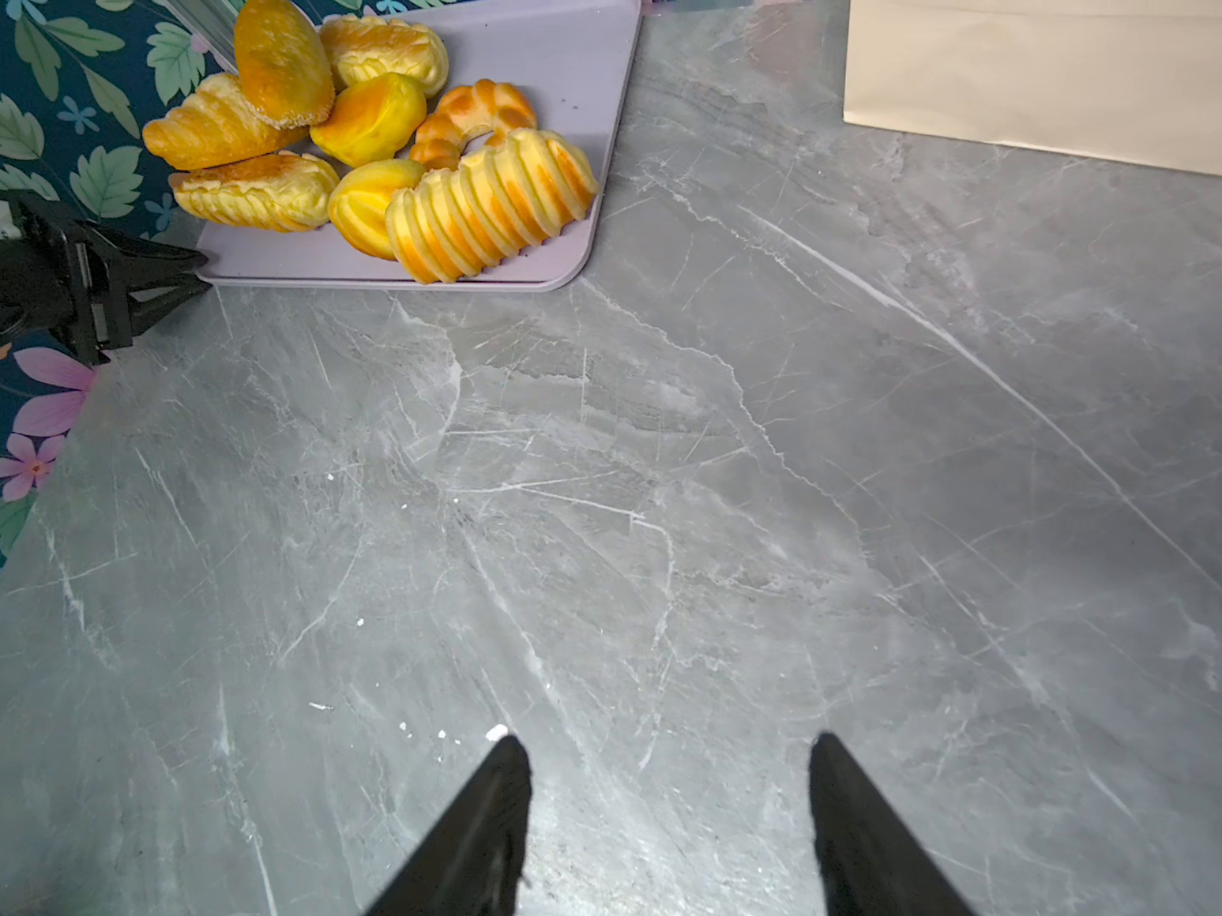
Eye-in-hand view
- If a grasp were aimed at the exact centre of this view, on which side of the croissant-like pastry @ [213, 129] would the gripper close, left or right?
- right
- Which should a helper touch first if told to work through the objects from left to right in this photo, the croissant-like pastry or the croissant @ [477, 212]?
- the croissant-like pastry
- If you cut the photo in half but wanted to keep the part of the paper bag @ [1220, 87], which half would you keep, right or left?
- right
